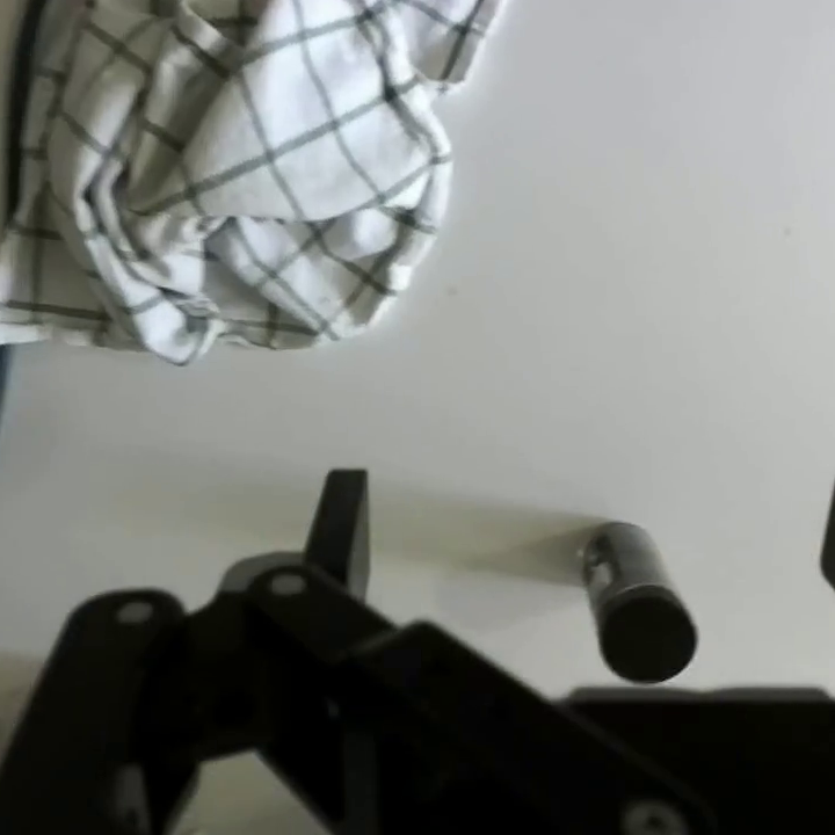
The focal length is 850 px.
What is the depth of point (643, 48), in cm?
40.2
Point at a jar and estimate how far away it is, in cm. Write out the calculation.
Position in the image: (636, 597)
Edges: (592, 611), (675, 592)
Size in pixels = √((675 − 592)² + (611 − 592)²) = 85 px
Physical size ≈ 3.9 cm
Depth = focal length × physical size / size in pixels = 850 × 3.9 / 85 = 39.0 cm
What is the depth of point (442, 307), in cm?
44.1
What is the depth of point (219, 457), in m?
0.472
